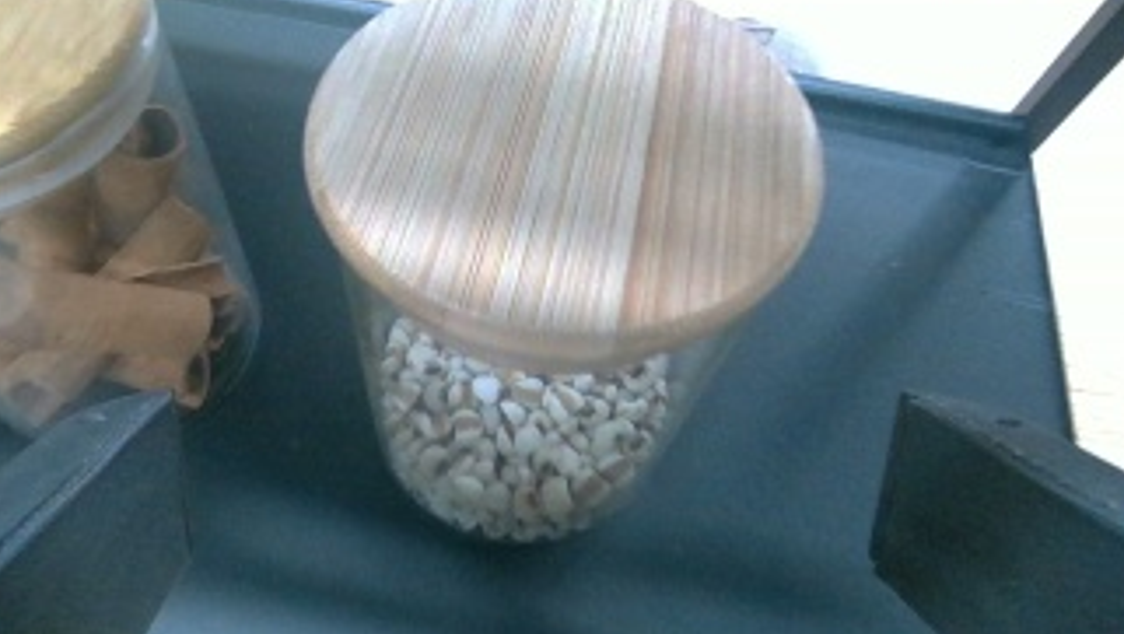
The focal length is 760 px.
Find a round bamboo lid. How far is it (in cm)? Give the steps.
Position in the image: (562, 152)
Endpoints: (309, 171), (821, 171)
Span in pixels = 821 − 309 = 512 px
Real span ≈ 6.4 cm
Depth = focal length × real span ÷ span in pixels = 760 × 6.4 ÷ 512 = 9.5 cm
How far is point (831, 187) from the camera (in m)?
0.207
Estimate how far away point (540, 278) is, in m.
0.088
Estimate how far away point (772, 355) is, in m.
0.182
